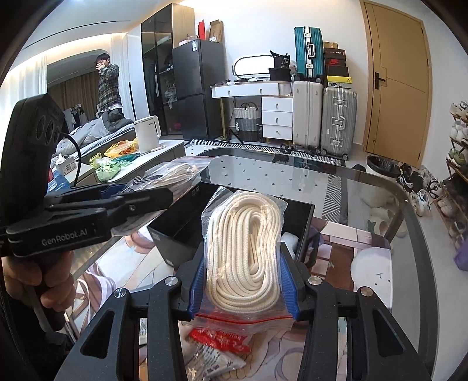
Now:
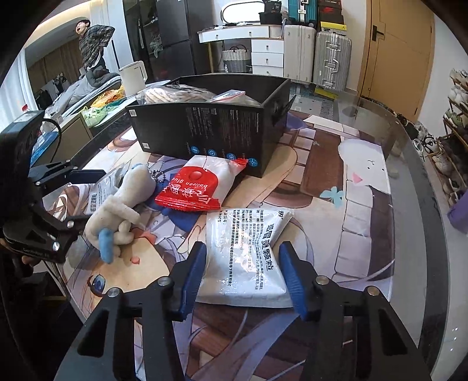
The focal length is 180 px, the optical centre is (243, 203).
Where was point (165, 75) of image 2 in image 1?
[178, 128]
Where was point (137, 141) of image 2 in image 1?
[156, 245]
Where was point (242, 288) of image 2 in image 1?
out of view
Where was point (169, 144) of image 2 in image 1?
hidden
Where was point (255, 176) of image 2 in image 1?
hidden
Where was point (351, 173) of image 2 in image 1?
hidden
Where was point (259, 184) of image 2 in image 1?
hidden
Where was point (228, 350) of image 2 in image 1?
out of view
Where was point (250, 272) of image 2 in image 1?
out of view
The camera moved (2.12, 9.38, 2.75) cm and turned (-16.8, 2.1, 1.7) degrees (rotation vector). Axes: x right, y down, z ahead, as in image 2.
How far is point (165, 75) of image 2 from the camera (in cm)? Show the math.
In image 1: (178, 128)
Lens distortion: too large to triangulate
Depth by eye ≈ 193.5 cm
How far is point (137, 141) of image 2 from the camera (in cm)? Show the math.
In image 1: (156, 245)
Lens distortion: too large to triangulate
Depth by eye ≈ 24.3 cm
